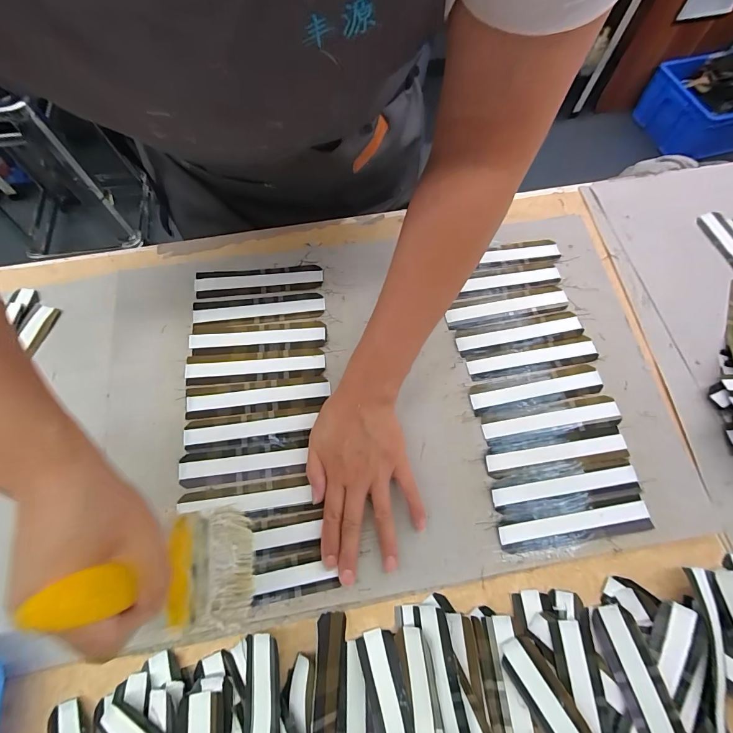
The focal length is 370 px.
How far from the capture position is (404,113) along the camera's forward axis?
18.04 inches

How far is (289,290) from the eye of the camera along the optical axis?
41.6 cm

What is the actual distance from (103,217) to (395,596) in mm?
1246

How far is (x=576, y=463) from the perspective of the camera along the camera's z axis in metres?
0.353

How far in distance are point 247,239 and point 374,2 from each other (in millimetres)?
300

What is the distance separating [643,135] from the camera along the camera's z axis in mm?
1461

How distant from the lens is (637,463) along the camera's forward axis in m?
0.355

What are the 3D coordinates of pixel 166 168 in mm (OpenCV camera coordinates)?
(-244, -241, 446)

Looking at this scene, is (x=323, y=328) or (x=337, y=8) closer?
(x=337, y=8)

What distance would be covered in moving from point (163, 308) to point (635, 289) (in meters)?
0.534

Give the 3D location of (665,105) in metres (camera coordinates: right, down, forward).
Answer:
(1.126, -0.983, 1.377)

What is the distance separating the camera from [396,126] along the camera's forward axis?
44.8cm

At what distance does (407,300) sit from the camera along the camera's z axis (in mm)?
291

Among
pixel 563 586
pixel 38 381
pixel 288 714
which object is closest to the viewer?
pixel 38 381

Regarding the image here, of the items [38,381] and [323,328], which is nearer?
[38,381]

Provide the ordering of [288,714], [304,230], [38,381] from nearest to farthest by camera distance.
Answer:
1. [38,381]
2. [288,714]
3. [304,230]

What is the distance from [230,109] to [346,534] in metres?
0.322

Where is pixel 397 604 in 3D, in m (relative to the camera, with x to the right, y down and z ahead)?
(0.026, 0.203, 0.313)

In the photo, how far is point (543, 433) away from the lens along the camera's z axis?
1.202 feet

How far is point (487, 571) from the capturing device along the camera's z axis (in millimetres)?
321

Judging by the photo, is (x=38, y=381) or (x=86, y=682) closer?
(x=38, y=381)

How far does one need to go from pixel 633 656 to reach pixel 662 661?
19mm

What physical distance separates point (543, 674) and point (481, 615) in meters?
0.055
